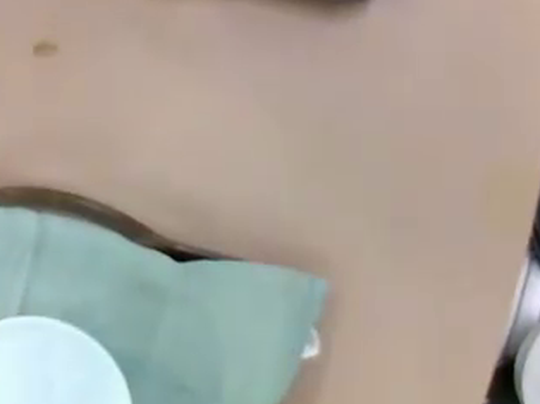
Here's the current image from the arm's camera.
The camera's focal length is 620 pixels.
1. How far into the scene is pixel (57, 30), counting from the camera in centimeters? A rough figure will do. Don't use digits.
thirty-eight centimetres
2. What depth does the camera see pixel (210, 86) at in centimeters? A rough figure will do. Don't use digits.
forty centimetres
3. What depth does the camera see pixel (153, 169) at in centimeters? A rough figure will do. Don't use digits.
thirty-nine centimetres
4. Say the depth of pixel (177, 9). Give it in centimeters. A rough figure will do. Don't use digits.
forty centimetres
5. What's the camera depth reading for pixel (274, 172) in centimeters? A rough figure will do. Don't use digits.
forty centimetres
